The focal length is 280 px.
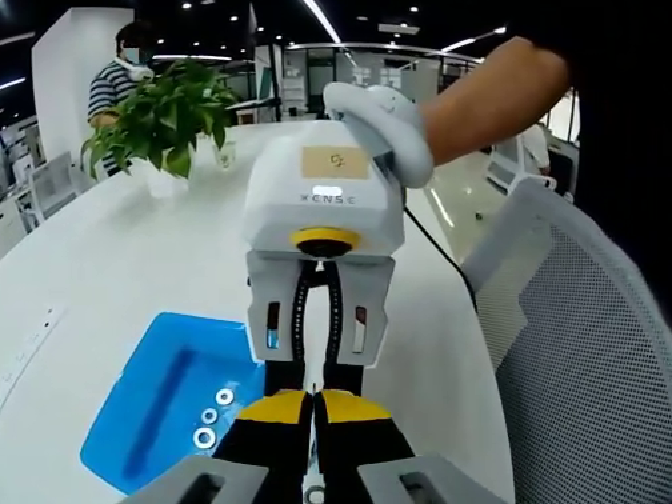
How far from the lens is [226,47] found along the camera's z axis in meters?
4.131

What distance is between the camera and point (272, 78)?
164.6 centimetres

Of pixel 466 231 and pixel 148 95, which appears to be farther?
pixel 466 231

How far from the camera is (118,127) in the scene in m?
0.443

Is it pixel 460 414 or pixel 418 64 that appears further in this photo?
pixel 418 64

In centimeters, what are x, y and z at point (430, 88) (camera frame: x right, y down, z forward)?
(212.2, -356.6, 518.0)

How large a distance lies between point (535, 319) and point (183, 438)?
0.367m

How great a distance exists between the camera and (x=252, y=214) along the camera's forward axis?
4.00 inches

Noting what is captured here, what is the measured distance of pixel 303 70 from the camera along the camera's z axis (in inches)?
209.40

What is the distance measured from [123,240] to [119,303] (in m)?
0.207

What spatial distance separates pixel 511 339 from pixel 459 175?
3.575m

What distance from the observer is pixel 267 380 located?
14.4 centimetres

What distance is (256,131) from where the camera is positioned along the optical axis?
4.556 feet

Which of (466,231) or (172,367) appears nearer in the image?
(172,367)

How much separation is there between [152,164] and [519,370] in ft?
2.404

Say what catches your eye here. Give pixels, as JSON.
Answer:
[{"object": "grey mesh chair", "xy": [586, 384]}]

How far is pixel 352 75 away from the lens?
17.403 ft

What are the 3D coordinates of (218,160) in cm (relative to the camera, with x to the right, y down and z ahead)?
(-33.6, -26.9, 73.4)
